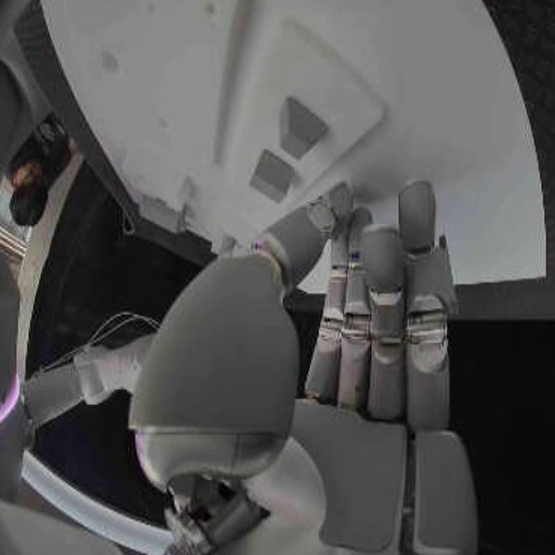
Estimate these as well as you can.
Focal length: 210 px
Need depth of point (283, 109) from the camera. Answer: 83mm
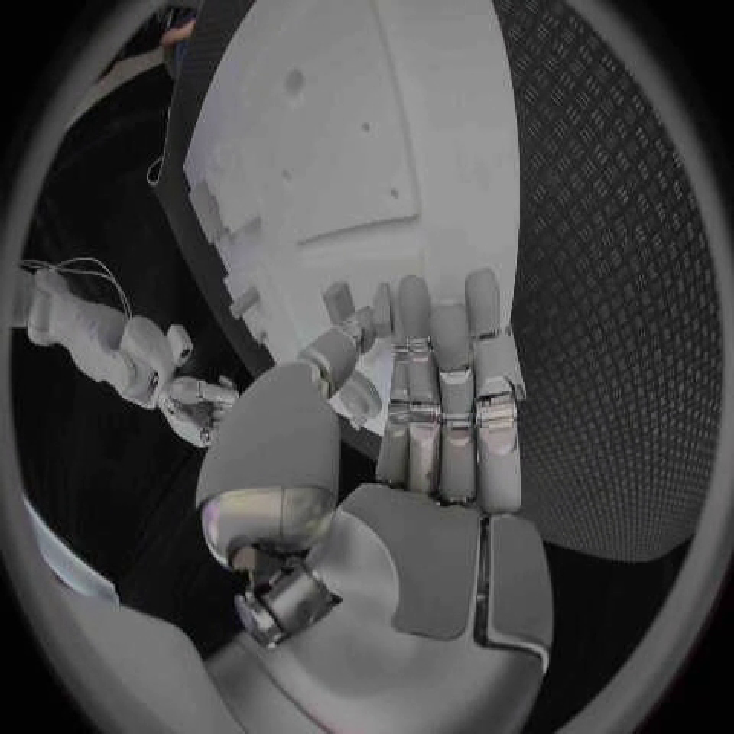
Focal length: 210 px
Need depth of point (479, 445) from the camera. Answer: 77mm
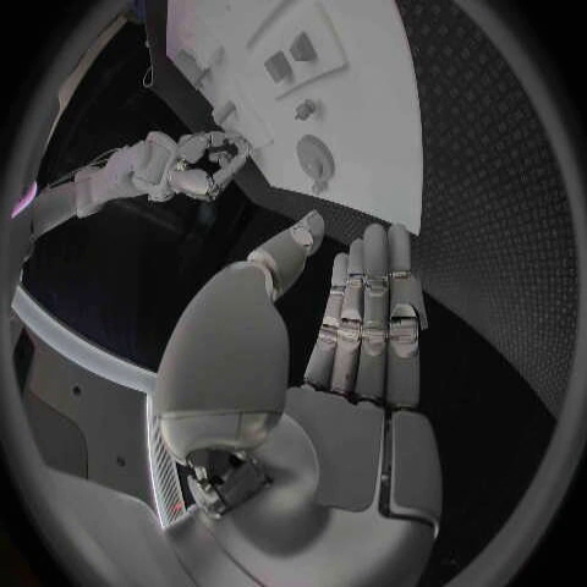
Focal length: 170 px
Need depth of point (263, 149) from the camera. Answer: 296mm
